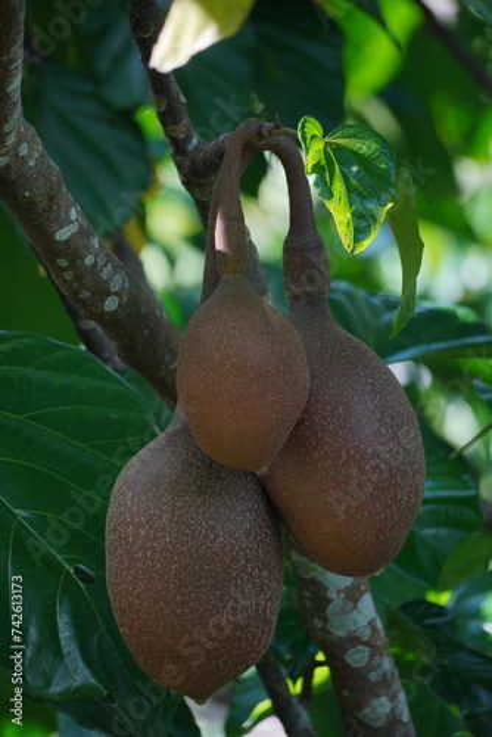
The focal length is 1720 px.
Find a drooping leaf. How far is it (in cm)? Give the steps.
Location: (405, 245)
Opposite edges: (404, 168), (404, 326)
Size in the image = 326 - 168 = 158 px
True size ≈ 10.7 cm
Distance from the camera = focal length · true size / size in the image = 1720 · 10.7 / 158 = 116.5 cm
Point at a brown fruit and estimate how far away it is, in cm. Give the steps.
Location: (341, 422)
Opposite edges: (287, 142), (364, 575)
Size in the image = √((364 - 287)² + (575 - 142)²) = 440 px
True size ≈ 28.6 cm
Distance from the camera = focal length · true size / size in the image = 1720 · 28.6 / 440 = 111.8 cm
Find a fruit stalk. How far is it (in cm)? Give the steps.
Location: (301, 230)
Opposite edges: (285, 136), (318, 304)
Size in the image = √((318 - 285)² + (304 - 136)²) = 171 px
True size ≈ 11.9 cm
Distance from the camera = focal length · true size / size in the image = 1720 · 11.9 / 171 = 119.7 cm
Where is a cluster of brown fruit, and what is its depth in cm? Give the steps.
Location: (257, 457)
Opposite edges: (199, 700), (296, 148)
Size in the image = √((296 - 199)² + (700 - 148)²) = 560 px
True size ≈ 36.0 cm
Distance from the camera = focal length · true size / size in the image = 1720 · 36.0 / 560 = 110.6 cm
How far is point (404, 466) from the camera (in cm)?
112.3
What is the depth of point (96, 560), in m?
1.33
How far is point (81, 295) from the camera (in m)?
1.24
